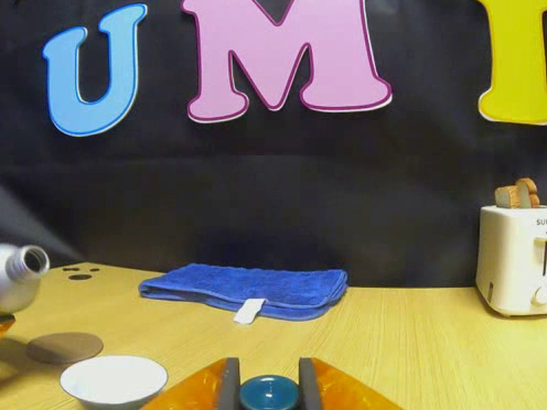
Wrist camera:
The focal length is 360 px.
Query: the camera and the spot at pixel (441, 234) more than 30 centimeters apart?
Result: Yes
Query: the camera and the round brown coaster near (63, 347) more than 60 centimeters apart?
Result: No
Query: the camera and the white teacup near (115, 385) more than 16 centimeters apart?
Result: Yes
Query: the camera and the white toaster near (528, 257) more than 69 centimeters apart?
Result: No
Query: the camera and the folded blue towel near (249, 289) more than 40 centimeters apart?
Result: Yes
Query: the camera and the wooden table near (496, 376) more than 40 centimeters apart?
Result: No
